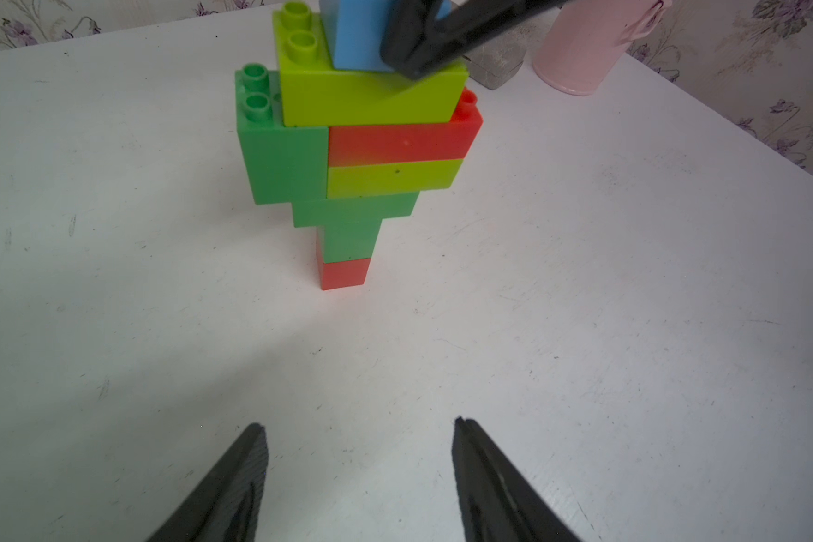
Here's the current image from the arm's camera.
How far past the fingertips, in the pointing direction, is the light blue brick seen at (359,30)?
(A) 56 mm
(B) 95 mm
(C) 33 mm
(C)
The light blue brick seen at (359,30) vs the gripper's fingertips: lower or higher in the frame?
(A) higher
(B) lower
(A)
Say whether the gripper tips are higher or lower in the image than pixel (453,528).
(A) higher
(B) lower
(A)
